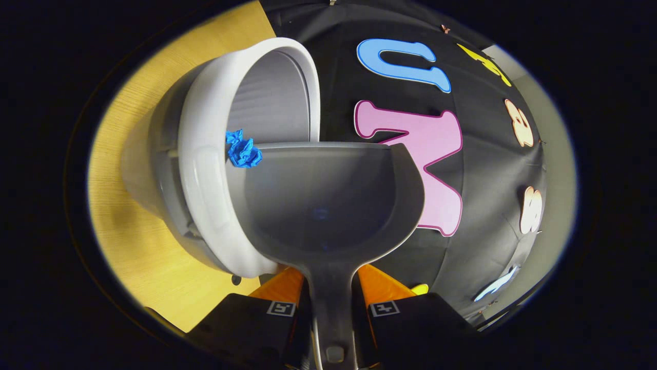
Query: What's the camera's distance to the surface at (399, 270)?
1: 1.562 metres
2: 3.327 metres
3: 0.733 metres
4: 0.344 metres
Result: 4
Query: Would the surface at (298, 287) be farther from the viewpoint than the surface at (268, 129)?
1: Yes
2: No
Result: 2
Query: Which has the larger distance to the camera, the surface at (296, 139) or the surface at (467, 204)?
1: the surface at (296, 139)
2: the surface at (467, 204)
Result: 2
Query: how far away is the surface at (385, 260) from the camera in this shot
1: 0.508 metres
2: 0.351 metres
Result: 2
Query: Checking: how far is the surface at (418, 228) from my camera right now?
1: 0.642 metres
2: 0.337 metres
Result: 2
